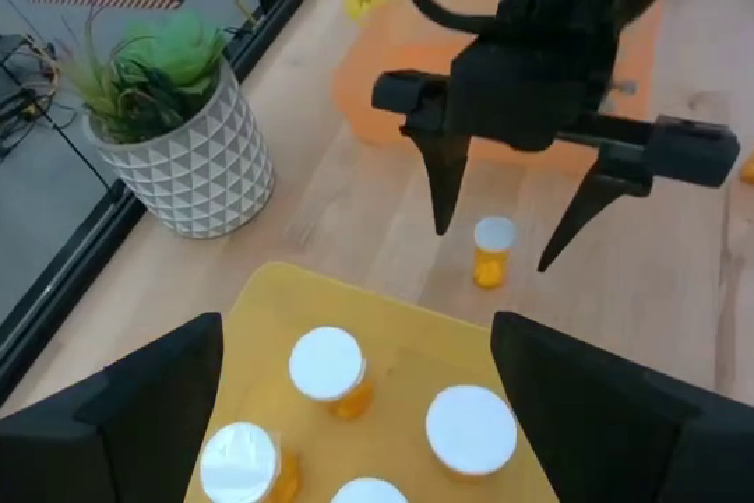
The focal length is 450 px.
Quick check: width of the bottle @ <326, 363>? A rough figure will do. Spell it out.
four centimetres
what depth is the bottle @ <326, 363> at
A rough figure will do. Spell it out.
twenty-seven centimetres
